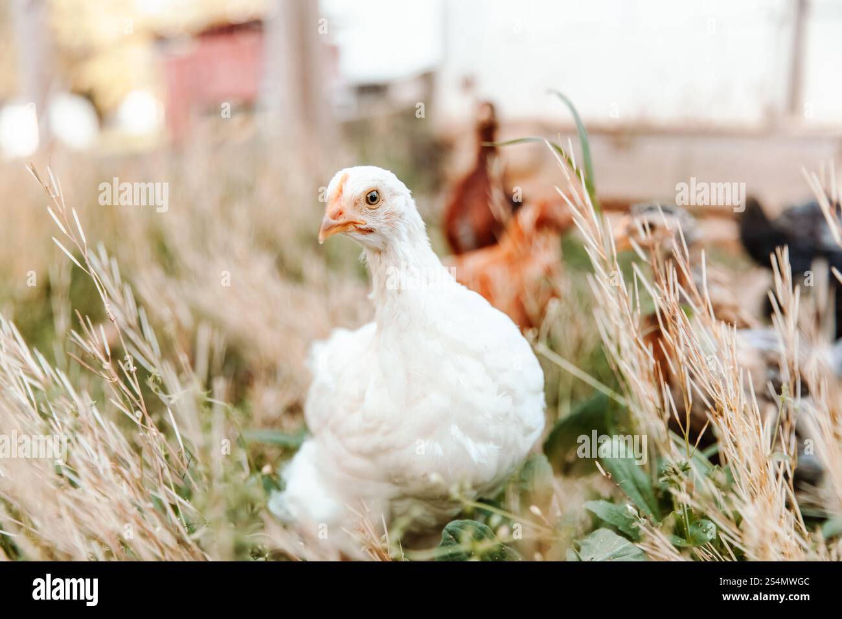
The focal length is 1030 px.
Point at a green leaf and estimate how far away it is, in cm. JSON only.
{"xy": [472, 543], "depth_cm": 66.6}
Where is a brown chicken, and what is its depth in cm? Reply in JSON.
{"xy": [480, 195], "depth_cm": 108.6}
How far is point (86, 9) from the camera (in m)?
1.533
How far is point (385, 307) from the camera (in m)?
0.676
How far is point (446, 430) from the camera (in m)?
0.659
